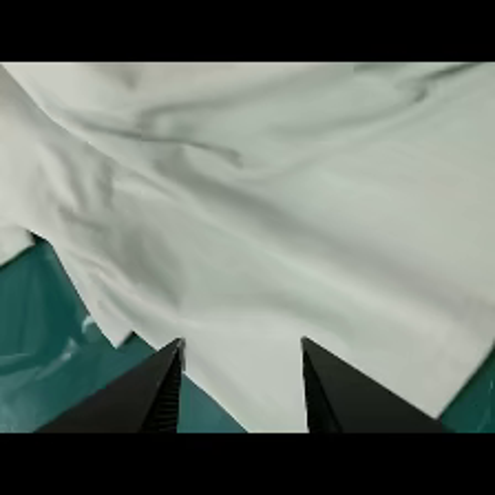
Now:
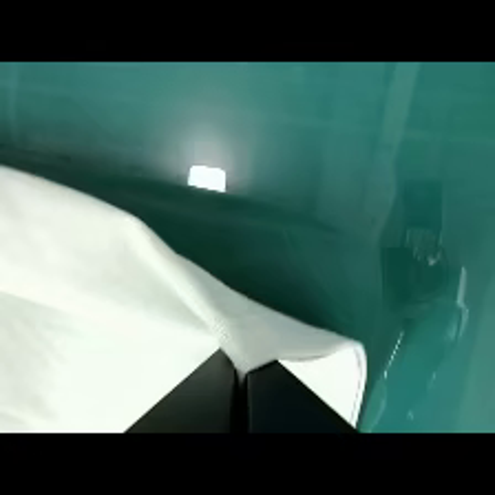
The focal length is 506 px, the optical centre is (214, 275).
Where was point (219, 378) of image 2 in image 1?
on the gripper
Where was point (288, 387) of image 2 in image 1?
on the gripper
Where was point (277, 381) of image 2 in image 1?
on the gripper
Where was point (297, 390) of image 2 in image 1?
on the gripper
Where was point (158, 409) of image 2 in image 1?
on the gripper
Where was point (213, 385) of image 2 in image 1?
on the gripper
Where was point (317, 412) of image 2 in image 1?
on the gripper
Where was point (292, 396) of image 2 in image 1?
on the gripper
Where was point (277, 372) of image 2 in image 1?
on the gripper
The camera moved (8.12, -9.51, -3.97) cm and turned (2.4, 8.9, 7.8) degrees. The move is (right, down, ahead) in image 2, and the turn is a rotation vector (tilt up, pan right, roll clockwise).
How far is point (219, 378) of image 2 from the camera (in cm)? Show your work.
Same point in image 1: it moves with the camera, so can't triangulate
Estimated depth ≈ 13.2 cm
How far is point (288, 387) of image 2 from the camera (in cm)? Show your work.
Same point in image 1: it moves with the camera, so can't triangulate
Estimated depth ≈ 12.6 cm
